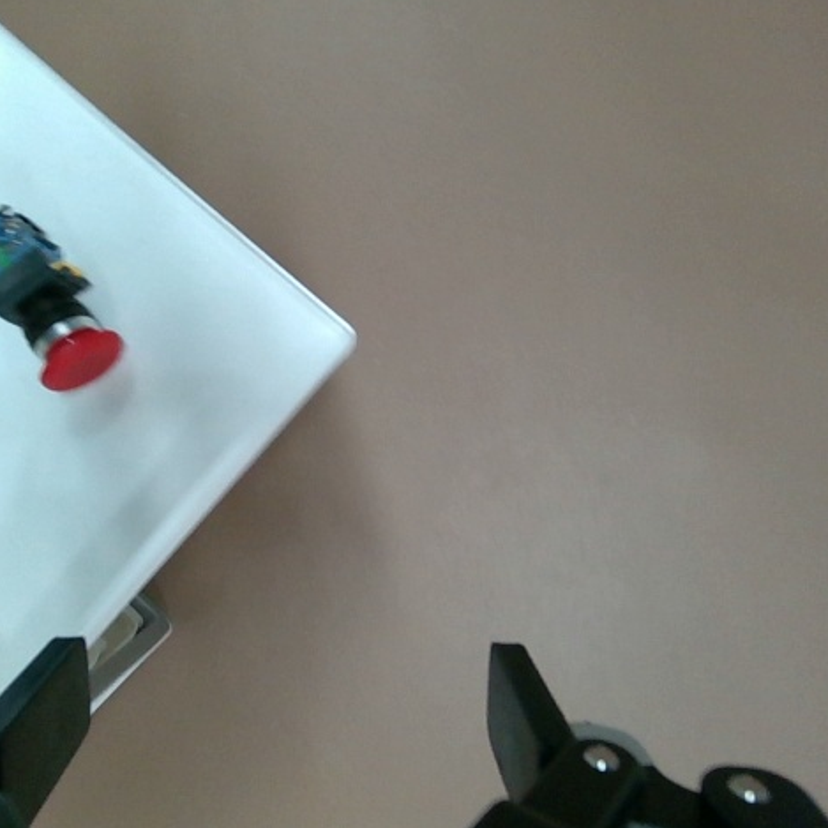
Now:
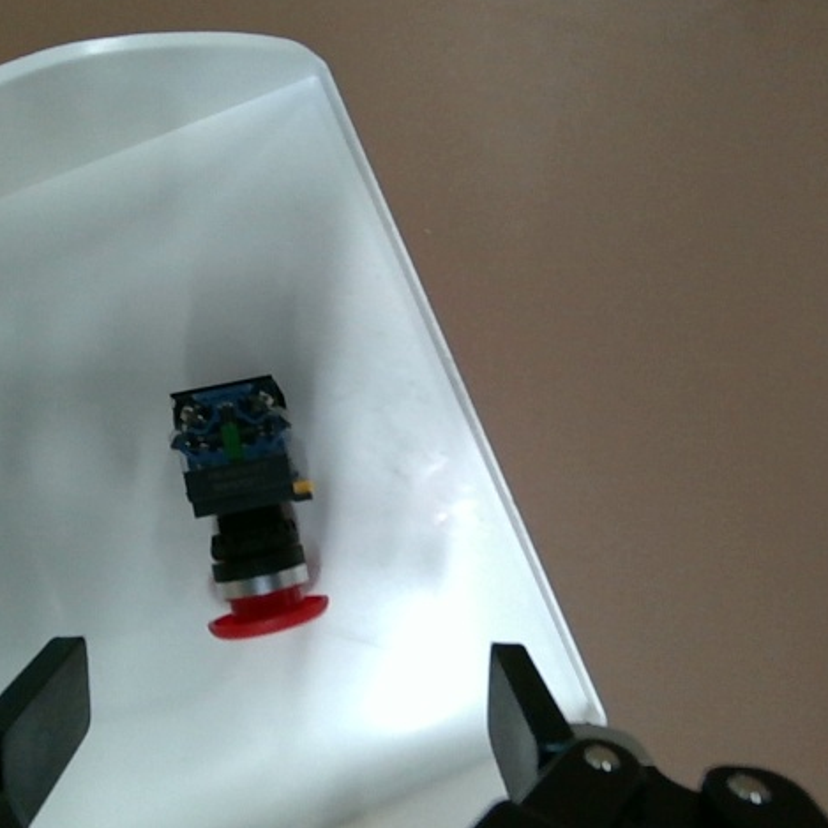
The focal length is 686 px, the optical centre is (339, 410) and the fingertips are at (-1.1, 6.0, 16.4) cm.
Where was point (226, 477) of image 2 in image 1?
[5, 280]
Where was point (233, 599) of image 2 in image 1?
[45, 353]
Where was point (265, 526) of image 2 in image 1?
[46, 300]
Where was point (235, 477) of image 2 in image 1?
[11, 278]
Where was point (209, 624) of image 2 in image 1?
[40, 380]
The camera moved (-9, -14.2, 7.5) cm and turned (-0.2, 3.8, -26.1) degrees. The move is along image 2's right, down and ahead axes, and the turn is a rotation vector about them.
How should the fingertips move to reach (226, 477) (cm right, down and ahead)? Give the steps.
In image 1: (5, 280)
Lens distortion: small
Without the rotation = (5, 280) rotated by (0.2, -3.8, 26.1) degrees = (44, 125)
Shift in y = 125 - 477 = -352 px
Pixels from centre = 125 - 410 = -285 px
Depth = (focal length * move down - pixels from centre * move ahead) / shift = (686 * (-14.2) - (-285) * 7.5) / (-352) = (-9741.2 - (-2137.5)) / (-352) = -7603.7 / (-352) = 21.6 cm
Right of the camera = (x - centre x) * depth / focal length = (226 - 339) * 21.6 / 686 = -3.6 cm
Down from the camera = (y - centre y) * depth / focal length = (477 - 410) * 21.6 / 686 = 2.1 cm
Offset = (right, down, depth) - fingertips = (-3.6, 2.1, 21.6) - (-1.1, 6.0, 16.4) = (-2.5, -3.9, 5.2) cm
Would the fingertips close on that exact spot? no
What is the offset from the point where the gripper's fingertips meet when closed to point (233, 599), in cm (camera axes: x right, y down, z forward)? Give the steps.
In image 1: (45, 353)
Lens distortion: small
Without the rotation = (45, 353) rotated by (0.2, -3.8, 26.1) degrees = (49, 211)
Shift in y = 211 - 599 = -388 px
Pixels from centre = 211 - 410 = -199 px
Depth = (focal length * move down - pixels from centre * move ahead) / shift = (686 * (-14.2) - (-199) * 7.5) / (-388) = (-9741.2 - (-1492.5)) / (-388) = -8248.7 / (-388) = 21.3 cm
Right of the camera = (x - centre x) * depth / focal length = (233 - 339) * 21.3 / 686 = -3.3 cm
Down from the camera = (y - centre y) * depth / focal length = (599 - 410) * 21.3 / 686 = 5.9 cm
Offset = (right, down, depth) - fingertips = (-3.3, 5.9, 21.3) - (-1.1, 6.0, 16.4) = (-2.2, -0.1, 4.9) cm
Would the fingertips close on that exact spot? no
